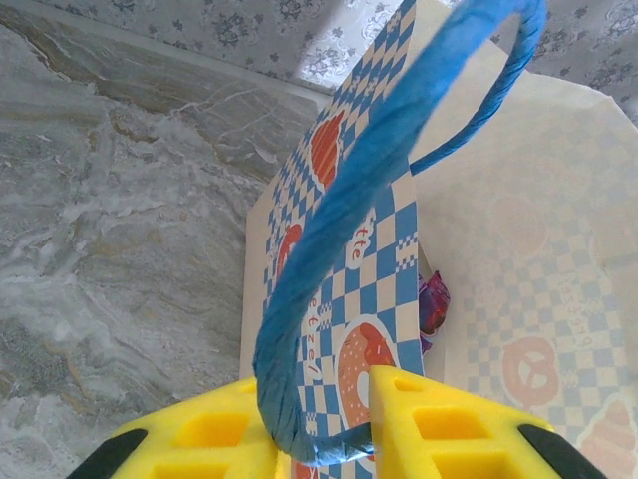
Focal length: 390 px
The z-distance from the camera to the point at (x=492, y=152) is 28.9 cm.
The distance of the point at (x=195, y=444) from the point at (x=492, y=152) is about 28.4 cm.
The camera sees the point at (x=155, y=127) at a depth of 41.1 cm.
Seen from the camera, the point at (x=529, y=345) lies at a depth of 29.9 cm.
The vector from the point at (x=608, y=462) to the point at (x=529, y=345) has a length of 8.7 cm.
Between the point at (x=487, y=180) and the point at (x=195, y=444), the one closer to the camera is the point at (x=195, y=444).
The point at (x=155, y=127) lies at a distance from the point at (x=266, y=23) of about 17.5 cm.
The point at (x=608, y=462) sits 23.0 cm from the camera.
